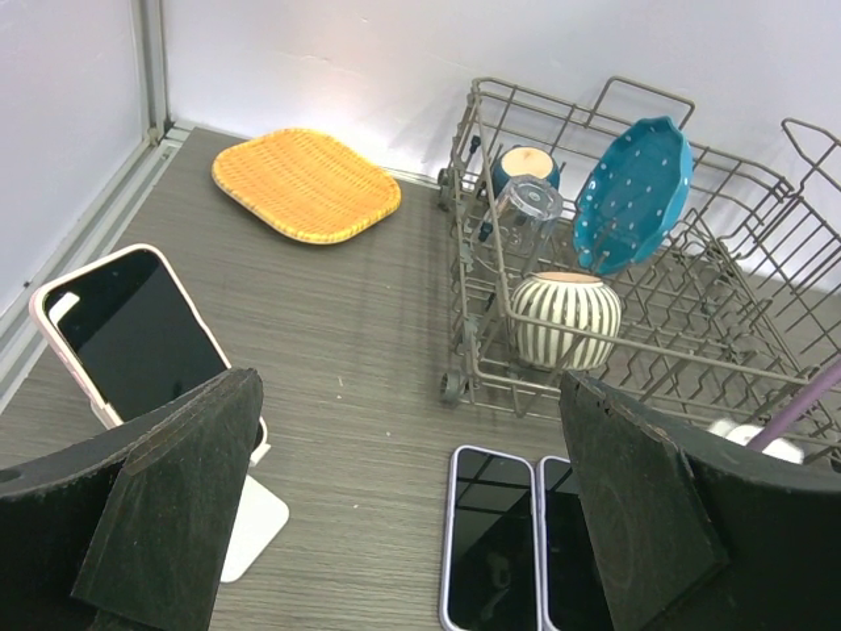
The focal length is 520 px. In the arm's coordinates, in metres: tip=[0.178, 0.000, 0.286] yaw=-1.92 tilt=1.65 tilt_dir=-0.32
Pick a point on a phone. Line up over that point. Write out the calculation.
Phone: at (489, 572)
Going straight down, the gripper lands at: (299, 626)
Gap right in the image ≈ 0.134 m
Gap up in the image ≈ 0.042 m
Image right, in the arm's axes = (cos(yaw), sin(yaw)) = (cos(-1.92), sin(-1.92)) = (-0.342, -0.940)
Image up, in the arm's axes = (-sin(yaw), cos(yaw)) = (0.940, -0.342)
Move = gap right * image right + gap up * image up = 0.134 * (-0.342, -0.940) + 0.042 * (0.940, -0.342) = (-0.006, -0.140) m
New position = tip + move = (0.178, 0.000) + (-0.006, -0.140) = (0.172, -0.140) m
Distance to move = sqrt((-0.006)^2 + (-0.140)^2) = 0.140 m
Lined up already (within 0.02 m)? 0.140 >= 0.02, so no
